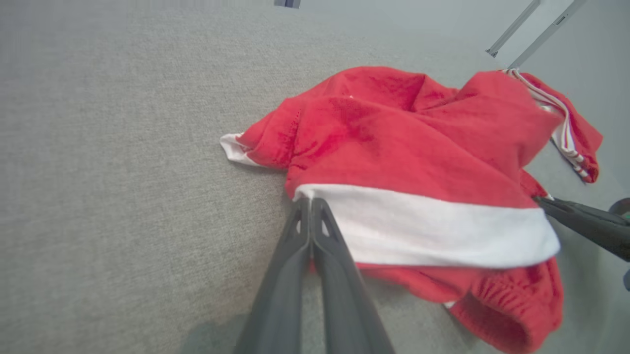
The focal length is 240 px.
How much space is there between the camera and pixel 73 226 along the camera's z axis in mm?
96

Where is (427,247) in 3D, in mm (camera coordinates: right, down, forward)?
(49, 27, 104)

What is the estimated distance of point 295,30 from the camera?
25.3 centimetres

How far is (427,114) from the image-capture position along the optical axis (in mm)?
138

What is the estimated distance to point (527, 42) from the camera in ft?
3.075

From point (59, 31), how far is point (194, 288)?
20.2 cm

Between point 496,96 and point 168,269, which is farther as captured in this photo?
point 496,96

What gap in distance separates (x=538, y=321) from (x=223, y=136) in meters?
0.183

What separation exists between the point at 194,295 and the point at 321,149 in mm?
88

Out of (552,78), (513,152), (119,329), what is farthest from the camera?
(552,78)

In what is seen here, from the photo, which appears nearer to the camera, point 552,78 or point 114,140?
point 114,140

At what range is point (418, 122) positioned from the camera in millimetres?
116

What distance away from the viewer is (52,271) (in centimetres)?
8.6

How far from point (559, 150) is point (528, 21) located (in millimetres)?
1015

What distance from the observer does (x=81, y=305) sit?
0.085 m

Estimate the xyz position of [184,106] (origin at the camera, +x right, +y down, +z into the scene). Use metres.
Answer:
(-0.080, -0.048, 0.147)

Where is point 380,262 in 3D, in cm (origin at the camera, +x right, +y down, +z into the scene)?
(2.8, 3.3, 10.3)

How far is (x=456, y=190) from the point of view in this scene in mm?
109

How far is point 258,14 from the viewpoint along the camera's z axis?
25.2cm

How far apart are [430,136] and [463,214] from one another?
0.126 ft

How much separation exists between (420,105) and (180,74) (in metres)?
0.168

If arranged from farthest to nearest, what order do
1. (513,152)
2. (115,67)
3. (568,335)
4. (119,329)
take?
(568,335)
(115,67)
(513,152)
(119,329)

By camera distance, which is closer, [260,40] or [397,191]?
[397,191]
